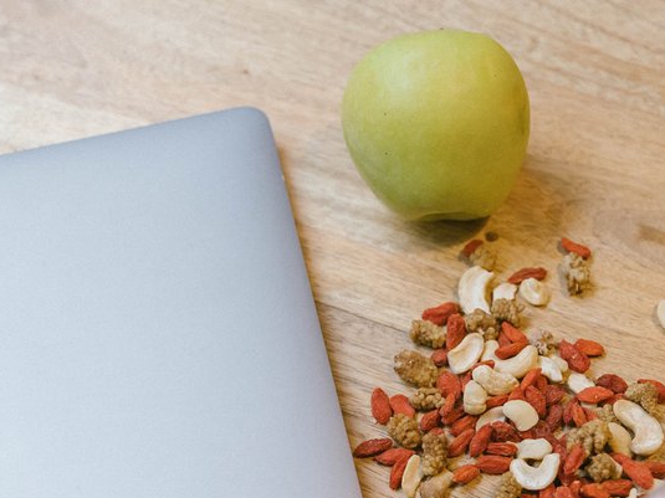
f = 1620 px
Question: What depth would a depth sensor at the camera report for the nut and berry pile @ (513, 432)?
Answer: ~66.1 centimeters

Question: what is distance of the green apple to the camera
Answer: ~66.0 centimeters

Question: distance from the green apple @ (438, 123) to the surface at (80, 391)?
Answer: ~18.1 centimeters

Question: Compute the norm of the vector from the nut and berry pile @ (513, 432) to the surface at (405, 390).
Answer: ~5.0 centimeters

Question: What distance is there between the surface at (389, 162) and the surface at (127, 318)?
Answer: ~12.7 centimeters

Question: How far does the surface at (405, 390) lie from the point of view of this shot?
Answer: ~67.8 centimeters

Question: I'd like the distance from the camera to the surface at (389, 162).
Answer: ~67.5 centimeters

